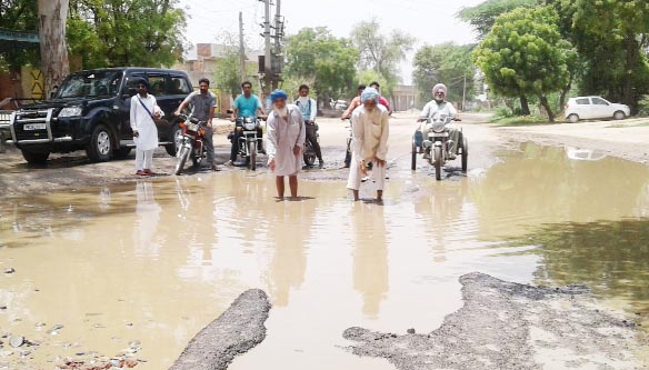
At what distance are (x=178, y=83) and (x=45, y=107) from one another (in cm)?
340

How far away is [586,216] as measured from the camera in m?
7.39

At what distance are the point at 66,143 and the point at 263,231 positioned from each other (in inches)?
276

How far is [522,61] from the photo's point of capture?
108ft

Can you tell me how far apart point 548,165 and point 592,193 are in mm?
4457

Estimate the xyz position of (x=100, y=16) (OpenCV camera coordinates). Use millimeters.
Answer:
(-9028, -6810, 25357)

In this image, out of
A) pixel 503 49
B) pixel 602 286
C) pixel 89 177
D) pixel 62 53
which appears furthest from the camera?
pixel 503 49

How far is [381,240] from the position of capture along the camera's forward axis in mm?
6208

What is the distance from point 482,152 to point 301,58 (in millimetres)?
52850

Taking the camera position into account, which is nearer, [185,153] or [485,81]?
[185,153]

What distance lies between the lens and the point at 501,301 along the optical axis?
13.9ft

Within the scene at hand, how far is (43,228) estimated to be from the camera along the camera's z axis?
6.86 m

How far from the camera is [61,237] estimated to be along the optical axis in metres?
6.38

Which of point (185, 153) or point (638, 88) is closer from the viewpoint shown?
point (185, 153)

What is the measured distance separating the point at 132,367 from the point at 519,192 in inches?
292

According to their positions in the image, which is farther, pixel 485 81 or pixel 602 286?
pixel 485 81

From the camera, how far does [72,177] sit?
1111 cm

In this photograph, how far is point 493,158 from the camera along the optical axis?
15.2m

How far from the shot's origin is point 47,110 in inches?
479

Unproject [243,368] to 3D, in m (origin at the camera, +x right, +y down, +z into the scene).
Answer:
(-0.41, 0.94, 3.22)

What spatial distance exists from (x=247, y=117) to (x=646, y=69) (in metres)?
29.2

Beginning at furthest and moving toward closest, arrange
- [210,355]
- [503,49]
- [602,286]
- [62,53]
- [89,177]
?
1. [503,49]
2. [62,53]
3. [89,177]
4. [602,286]
5. [210,355]

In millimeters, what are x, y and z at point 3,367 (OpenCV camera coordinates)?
(-1609, 915, 3153)
